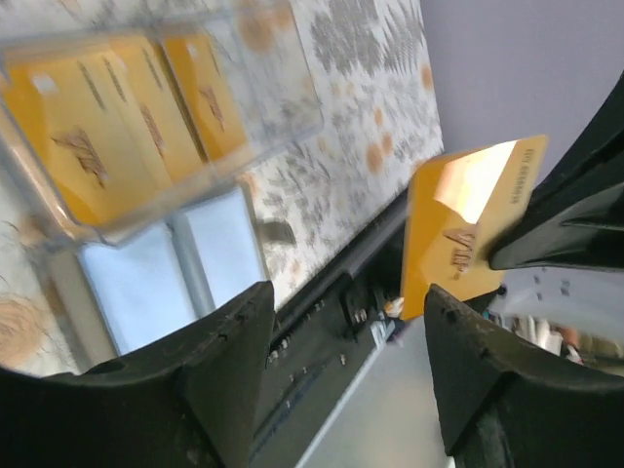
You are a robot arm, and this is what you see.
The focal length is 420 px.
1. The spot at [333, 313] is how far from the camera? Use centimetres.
45.8
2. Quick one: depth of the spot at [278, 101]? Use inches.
15.4
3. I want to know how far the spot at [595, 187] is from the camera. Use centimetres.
15.9
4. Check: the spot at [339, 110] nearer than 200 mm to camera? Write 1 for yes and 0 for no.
0
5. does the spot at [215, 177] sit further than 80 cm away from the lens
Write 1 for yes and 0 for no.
0
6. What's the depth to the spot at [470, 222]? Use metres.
0.166
